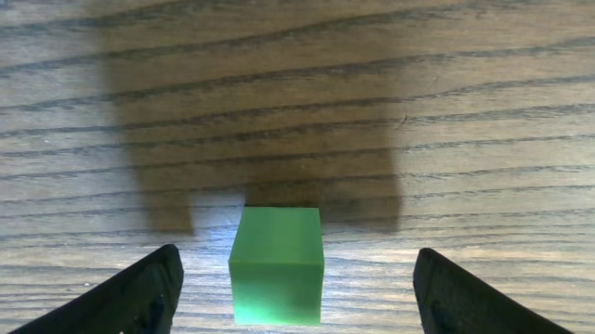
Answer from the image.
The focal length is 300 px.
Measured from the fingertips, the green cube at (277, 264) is 0.7 inches away.
